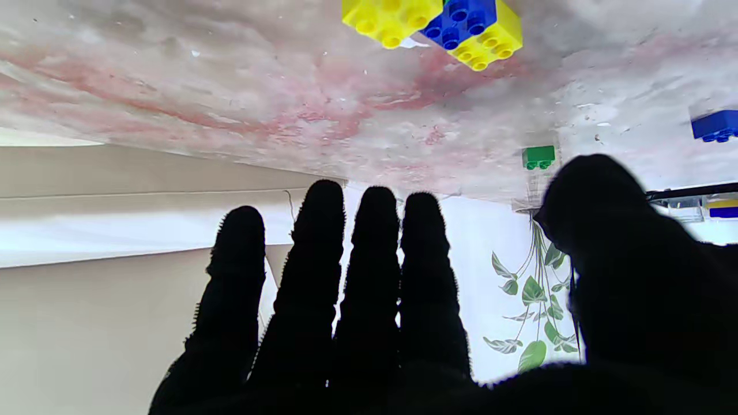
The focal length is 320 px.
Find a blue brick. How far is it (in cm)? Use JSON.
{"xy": [467, 16], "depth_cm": 16.6}
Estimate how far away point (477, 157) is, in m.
0.463
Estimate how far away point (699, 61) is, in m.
0.229
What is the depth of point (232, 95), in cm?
28.5
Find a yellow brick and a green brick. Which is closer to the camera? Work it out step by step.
Yellow brick: pixel (385, 19), depth ≈ 13.6 cm
Green brick: pixel (539, 156), depth ≈ 41.8 cm
Comparison: 13.6 < 41.8
Closer to the camera: yellow brick
